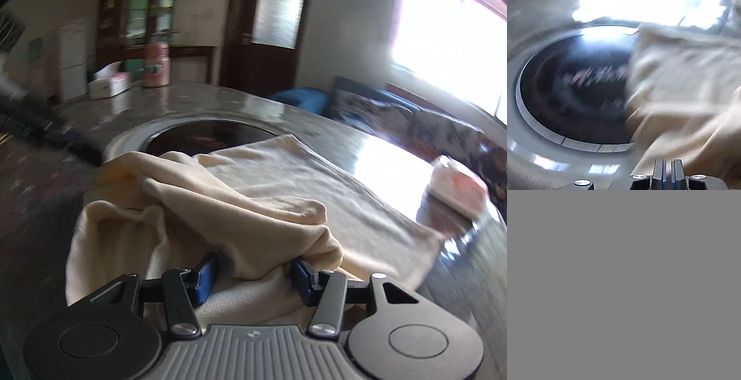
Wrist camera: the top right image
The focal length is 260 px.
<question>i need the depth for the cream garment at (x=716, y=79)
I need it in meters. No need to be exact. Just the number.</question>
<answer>0.31</answer>
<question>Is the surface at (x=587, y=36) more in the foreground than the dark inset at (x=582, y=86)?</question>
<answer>No.</answer>
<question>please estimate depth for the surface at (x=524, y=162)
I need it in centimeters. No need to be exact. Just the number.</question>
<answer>23</answer>
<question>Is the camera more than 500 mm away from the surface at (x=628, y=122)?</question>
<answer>No.</answer>
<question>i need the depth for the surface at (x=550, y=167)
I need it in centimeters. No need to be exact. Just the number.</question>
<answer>22</answer>
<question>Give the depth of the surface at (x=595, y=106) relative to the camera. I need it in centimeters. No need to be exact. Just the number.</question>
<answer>29</answer>
